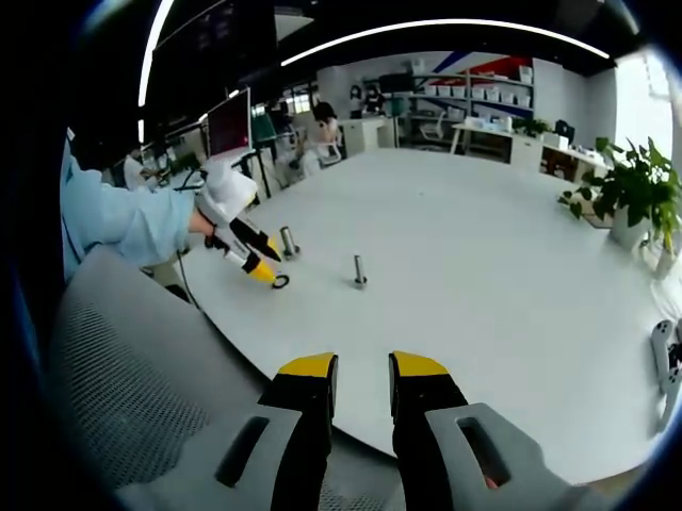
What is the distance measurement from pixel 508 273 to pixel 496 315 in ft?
0.348

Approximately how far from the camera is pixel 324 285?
0.372m

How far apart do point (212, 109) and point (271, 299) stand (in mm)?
954

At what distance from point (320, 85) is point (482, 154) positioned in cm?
441.8

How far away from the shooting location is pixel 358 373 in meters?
0.242

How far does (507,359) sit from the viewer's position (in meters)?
0.216

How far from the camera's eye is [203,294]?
0.384m

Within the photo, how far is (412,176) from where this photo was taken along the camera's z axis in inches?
29.83

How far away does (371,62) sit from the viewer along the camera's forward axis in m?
4.340

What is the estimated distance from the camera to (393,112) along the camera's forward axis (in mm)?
3450

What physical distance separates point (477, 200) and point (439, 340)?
466 mm

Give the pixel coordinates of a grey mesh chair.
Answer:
[128, 394]

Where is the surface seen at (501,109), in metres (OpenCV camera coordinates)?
(3.163, -3.158, 3.363)

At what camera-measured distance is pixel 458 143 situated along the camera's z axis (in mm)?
4010

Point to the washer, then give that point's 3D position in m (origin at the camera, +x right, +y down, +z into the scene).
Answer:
(280, 282), at (-0.136, 0.052, 0.390)

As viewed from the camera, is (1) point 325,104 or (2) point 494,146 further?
(2) point 494,146

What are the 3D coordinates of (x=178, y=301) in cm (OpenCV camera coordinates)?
(-33.2, 9.0, 31.7)

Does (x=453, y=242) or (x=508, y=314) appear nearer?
(x=508, y=314)

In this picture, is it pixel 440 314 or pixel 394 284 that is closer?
pixel 440 314
